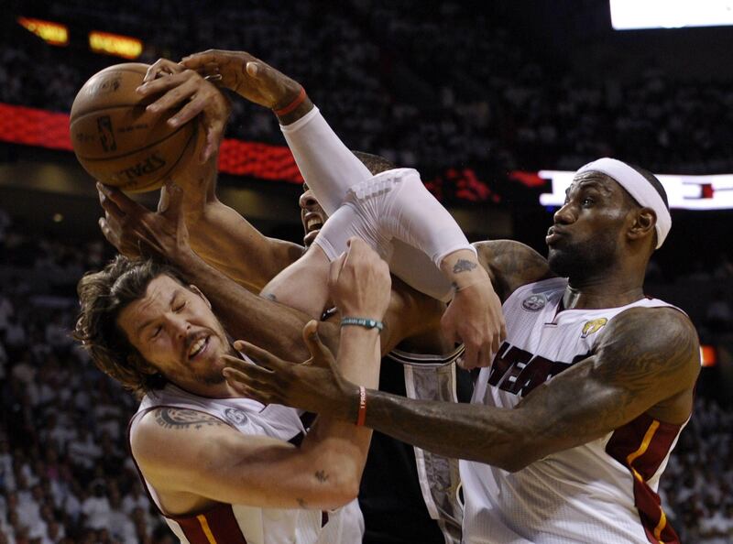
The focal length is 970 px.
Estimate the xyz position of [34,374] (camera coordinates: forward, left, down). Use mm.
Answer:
(9984, 3436, 1057)

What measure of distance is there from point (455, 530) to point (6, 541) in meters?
5.67

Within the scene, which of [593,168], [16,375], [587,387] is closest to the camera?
[587,387]

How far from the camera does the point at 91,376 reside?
10477 mm

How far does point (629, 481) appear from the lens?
2.96m

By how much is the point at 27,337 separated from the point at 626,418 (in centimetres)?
898

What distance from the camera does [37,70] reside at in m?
12.1

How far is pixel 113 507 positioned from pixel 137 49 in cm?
732

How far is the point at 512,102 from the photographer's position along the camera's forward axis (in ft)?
53.8

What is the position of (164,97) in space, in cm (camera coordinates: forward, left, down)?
(290, 61, -52)

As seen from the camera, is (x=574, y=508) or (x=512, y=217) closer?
(x=574, y=508)

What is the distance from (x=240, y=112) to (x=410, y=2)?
20.7 ft

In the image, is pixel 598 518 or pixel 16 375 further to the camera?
pixel 16 375

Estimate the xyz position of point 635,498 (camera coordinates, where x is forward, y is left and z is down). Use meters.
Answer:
(2.96, -0.82, 0.69)

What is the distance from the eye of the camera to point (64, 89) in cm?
1205

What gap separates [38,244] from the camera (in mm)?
11922

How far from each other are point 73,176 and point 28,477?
4.81 m

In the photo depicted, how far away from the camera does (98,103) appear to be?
2.92 m

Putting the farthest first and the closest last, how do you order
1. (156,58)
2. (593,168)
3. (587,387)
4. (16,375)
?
(156,58) → (16,375) → (593,168) → (587,387)

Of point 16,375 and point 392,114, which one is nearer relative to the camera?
point 16,375

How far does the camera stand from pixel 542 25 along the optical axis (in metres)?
18.9

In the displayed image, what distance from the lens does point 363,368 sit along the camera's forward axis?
2.55 m

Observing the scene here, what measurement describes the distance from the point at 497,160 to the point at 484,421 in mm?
12207
